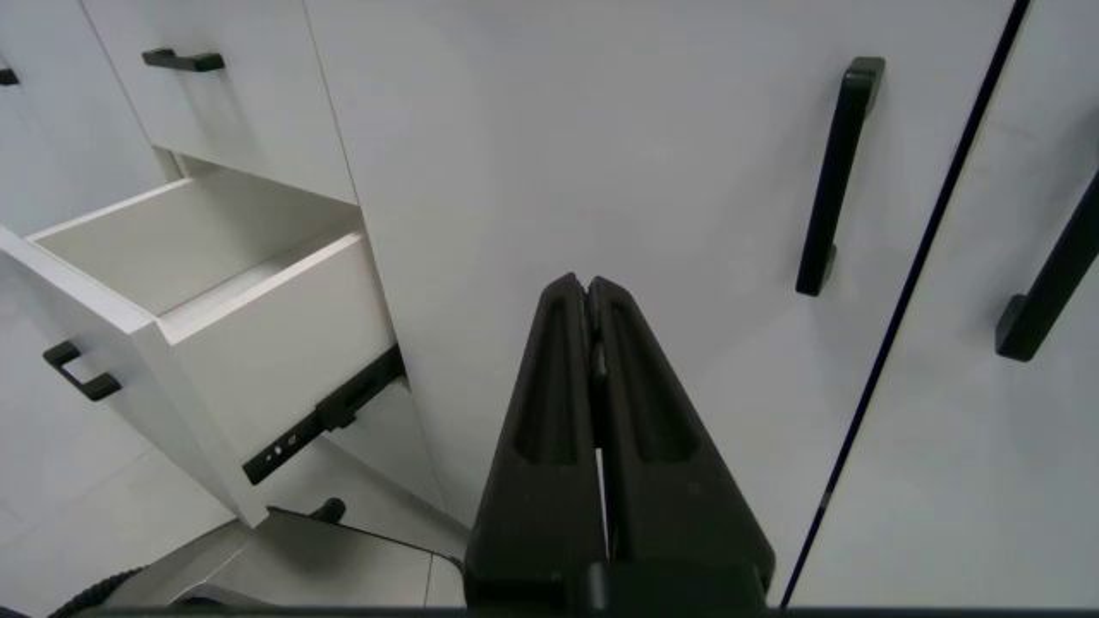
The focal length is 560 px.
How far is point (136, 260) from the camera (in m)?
0.633
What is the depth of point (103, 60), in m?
0.603
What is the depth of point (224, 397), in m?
0.447
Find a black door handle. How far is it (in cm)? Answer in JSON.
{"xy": [864, 71], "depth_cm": 20.2}
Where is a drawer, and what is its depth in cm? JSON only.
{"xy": [242, 114], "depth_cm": 49.7}
